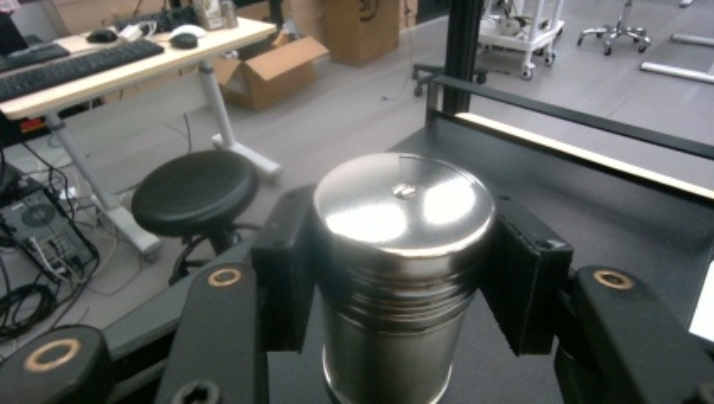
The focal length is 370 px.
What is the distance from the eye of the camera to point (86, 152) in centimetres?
134.3

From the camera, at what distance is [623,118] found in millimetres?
1867

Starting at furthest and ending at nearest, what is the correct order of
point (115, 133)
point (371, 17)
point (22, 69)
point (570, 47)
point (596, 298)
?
1. point (570, 47)
2. point (371, 17)
3. point (115, 133)
4. point (22, 69)
5. point (596, 298)

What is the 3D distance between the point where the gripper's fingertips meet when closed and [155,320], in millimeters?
127

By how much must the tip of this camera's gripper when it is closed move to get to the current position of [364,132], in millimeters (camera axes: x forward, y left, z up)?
(1811, -27, 379)

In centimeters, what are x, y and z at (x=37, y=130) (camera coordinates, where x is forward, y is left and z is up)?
(208.3, 183.7, 41.7)

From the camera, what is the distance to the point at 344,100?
2.218 metres

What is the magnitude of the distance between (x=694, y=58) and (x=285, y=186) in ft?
9.046

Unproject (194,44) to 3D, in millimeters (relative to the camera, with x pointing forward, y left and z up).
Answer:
(1096, 492, 478)

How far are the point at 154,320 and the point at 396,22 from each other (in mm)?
2826

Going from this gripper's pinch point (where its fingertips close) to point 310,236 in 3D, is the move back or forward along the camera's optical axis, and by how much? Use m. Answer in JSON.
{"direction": "back", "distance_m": 0.032}

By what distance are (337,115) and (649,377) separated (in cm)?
209.9

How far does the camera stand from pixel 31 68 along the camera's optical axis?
3.343 feet

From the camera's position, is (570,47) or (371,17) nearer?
(371,17)

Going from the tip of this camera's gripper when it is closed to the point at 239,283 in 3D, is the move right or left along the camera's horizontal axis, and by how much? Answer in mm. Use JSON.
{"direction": "left", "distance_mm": 31}

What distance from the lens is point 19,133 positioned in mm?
2021

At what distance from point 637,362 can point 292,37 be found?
2.437 meters

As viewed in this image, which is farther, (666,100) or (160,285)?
(666,100)

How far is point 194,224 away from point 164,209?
79 millimetres

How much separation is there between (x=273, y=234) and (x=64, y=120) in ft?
5.207

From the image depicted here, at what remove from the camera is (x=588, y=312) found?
0.203ft

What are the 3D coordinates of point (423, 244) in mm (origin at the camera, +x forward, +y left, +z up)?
(61, -11, -7)

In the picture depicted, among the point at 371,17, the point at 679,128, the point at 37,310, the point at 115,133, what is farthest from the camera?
the point at 371,17

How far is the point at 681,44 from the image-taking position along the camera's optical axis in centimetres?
256.2

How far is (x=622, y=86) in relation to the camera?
2.137 meters

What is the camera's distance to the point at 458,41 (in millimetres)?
1271
